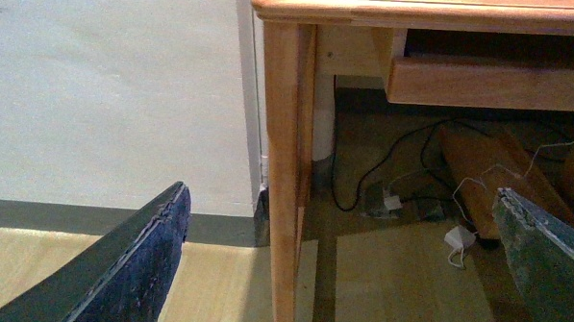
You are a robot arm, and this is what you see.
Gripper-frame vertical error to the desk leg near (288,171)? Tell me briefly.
The gripper should go 23.4 cm down.
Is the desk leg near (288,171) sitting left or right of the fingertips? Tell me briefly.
For the desk leg near (288,171), it's left.
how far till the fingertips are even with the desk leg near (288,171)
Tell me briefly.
31.5 cm forward.
